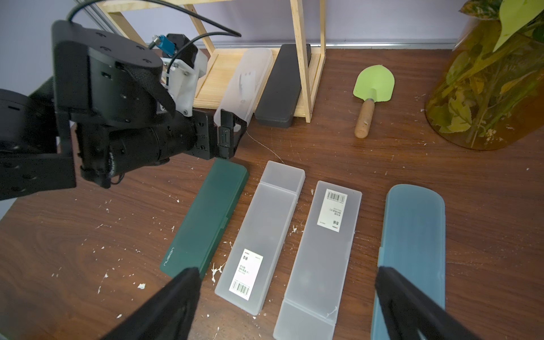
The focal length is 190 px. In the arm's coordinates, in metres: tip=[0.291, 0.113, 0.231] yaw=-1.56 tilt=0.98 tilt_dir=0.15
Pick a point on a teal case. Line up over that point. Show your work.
Teal case: at (412, 248)
Spot straight below the gripper: (309, 282)
Gap right in the image ~ 0.140 m
Gap up in the image ~ 0.039 m
Image right, in the arm's axes = (cos(yaw), sin(yaw)) = (cos(-1.56), sin(-1.56)) = (0.011, -1.000)
Image up, in the arm's axes = (-sin(yaw), cos(yaw)) = (1.000, 0.011)
Move = gap right * image right + gap up * image up = 0.140 * (0.011, -1.000) + 0.039 * (1.000, 0.011) = (0.041, -0.140) m
Target = tip + move = (0.291, 0.113) + (0.041, -0.140) = (0.332, -0.027) m
Distance to move = sqrt(0.041**2 + (-0.140)**2) = 0.146 m
Lined up to begin with (within 0.02 m)? 0.146 >= 0.02, so no
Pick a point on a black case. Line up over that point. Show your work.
Black case: at (276, 106)
Spot straight below the gripper: (309, 282)
Gap right in the image ~ -0.044 m
Gap up in the image ~ 0.281 m
Image right, in the arm's axes = (cos(yaw), sin(yaw)) = (cos(-1.56), sin(-1.56)) = (0.011, -1.000)
Image up, in the arm's axes = (-sin(yaw), cos(yaw)) = (1.000, 0.011)
Move = gap right * image right + gap up * image up = -0.044 * (0.011, -1.000) + 0.281 * (1.000, 0.011) = (0.281, 0.047) m
Target = tip + move = (0.291, 0.113) + (0.281, 0.047) = (0.572, 0.160) m
Distance to move = sqrt(0.281**2 + 0.047**2) = 0.285 m
Lined up to begin with (within 0.02 m)? 0.285 >= 0.02, so no
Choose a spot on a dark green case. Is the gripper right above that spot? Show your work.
Dark green case: at (191, 249)
Spot straight below the gripper: (309, 282)
Gap right in the image ~ -0.192 m
Gap up in the image ~ 0.042 m
Image right, in the arm's axes = (cos(yaw), sin(yaw)) = (cos(-1.56), sin(-1.56)) = (0.011, -1.000)
Image up, in the arm's axes = (-sin(yaw), cos(yaw)) = (1.000, 0.011)
Move = gap right * image right + gap up * image up = -0.192 * (0.011, -1.000) + 0.042 * (1.000, 0.011) = (0.040, 0.192) m
Target = tip + move = (0.291, 0.113) + (0.040, 0.192) = (0.331, 0.305) m
Distance to move = sqrt(0.040**2 + 0.192**2) = 0.196 m
Lined up (within 0.02 m)? 0.196 >= 0.02, so no
